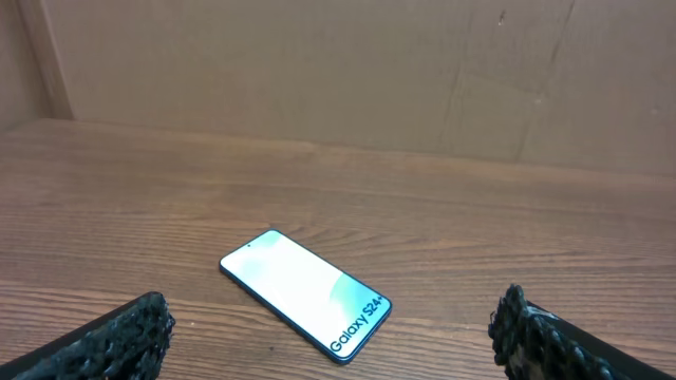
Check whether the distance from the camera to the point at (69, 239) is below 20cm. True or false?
False.
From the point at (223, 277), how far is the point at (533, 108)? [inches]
The distance is about 22.0in.
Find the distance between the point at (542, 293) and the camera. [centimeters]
The point at (542, 293) sits about 33.8cm away.
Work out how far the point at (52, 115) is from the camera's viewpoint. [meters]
I'd say 0.633m.
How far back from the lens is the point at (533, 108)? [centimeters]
Its depth is about 58.1cm.
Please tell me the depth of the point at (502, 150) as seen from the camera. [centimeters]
Maybe 61.9cm.
